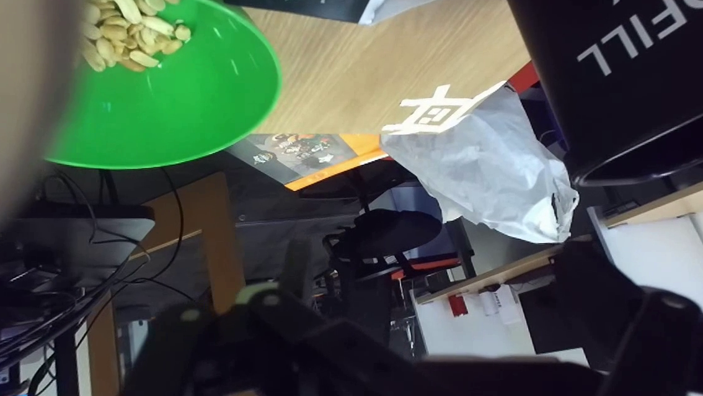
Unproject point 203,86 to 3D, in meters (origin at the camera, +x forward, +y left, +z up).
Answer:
(0.306, 0.099, 0.075)

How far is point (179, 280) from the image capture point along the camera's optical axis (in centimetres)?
289.6

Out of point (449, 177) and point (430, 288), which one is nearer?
point (449, 177)

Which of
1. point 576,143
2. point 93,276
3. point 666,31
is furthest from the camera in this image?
point 93,276

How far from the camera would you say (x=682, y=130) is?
11.57 inches

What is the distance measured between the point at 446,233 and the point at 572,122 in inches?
109.22

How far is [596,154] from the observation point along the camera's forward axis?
22.9cm

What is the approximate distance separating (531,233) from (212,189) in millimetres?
1737

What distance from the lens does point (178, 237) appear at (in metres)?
2.205

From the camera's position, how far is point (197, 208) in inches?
86.74

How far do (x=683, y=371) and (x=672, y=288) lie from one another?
2606 mm

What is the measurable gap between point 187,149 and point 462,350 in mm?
2906

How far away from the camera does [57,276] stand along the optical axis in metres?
0.539

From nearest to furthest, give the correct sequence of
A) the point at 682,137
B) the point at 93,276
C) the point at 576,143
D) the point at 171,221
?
the point at 576,143 < the point at 682,137 < the point at 93,276 < the point at 171,221

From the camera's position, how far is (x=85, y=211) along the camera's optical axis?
442mm

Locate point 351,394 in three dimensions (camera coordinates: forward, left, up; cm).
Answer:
(8.5, 0.0, -3.7)

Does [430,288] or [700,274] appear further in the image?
[430,288]

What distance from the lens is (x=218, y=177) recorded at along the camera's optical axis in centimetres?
216.5

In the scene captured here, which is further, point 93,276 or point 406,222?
point 406,222

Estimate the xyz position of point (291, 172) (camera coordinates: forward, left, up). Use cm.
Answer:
(90.3, 12.0, 5.1)

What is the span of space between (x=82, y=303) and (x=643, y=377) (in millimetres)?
665

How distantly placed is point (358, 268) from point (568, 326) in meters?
1.261

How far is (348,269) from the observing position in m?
2.341
